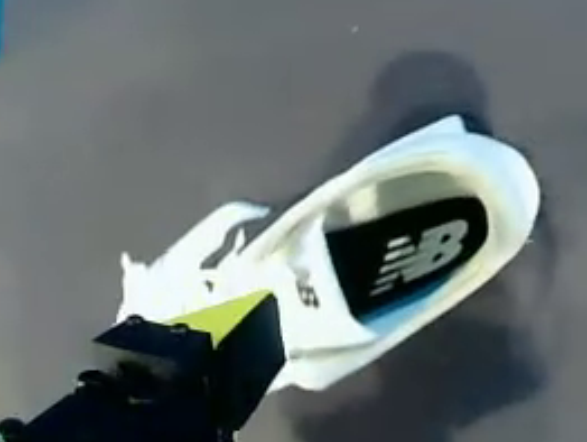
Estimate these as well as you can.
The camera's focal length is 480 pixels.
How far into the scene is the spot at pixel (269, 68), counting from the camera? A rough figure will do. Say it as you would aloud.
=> Thirty centimetres.
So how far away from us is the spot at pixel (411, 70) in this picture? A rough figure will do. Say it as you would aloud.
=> Twenty-eight centimetres.
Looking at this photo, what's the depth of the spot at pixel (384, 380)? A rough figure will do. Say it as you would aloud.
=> Thirty-one centimetres.
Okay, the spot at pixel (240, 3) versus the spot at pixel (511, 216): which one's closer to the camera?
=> The spot at pixel (511, 216).
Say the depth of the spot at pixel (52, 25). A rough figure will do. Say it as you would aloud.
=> Thirty-five centimetres.
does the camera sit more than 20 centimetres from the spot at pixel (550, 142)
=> Yes.
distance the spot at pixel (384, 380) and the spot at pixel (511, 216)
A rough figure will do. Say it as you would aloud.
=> Eighteen centimetres.
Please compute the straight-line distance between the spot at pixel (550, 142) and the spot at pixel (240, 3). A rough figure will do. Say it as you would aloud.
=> Twenty-three centimetres.
